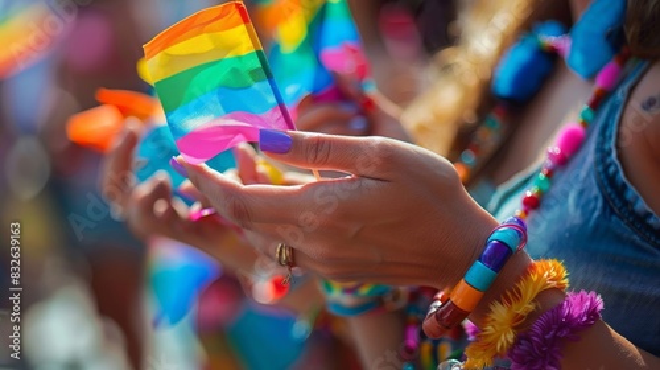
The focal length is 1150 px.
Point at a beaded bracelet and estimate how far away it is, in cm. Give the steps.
Position in the image: (475, 279)
Opposite edges: (428, 336), (523, 221)
Size in the image = √((523 − 428)² + (336 − 221)²) = 149 px
Physical size ≈ 6.7 cm
Distance from the camera = focal length × physical size ÷ size in the image = 1150 × 6.7 ÷ 149 = 51.7 cm
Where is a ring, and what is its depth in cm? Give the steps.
Position in the image: (285, 260)
Opposite edges: (281, 243), (289, 282)
Size in the image = √((289 − 281)² + (282 − 243)²) = 40 px
Physical size ≈ 1.9 cm
Distance from the camera = focal length × physical size ÷ size in the image = 1150 × 1.9 ÷ 40 = 54.6 cm
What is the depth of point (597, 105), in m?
0.639
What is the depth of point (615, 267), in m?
0.575
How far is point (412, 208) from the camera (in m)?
0.523
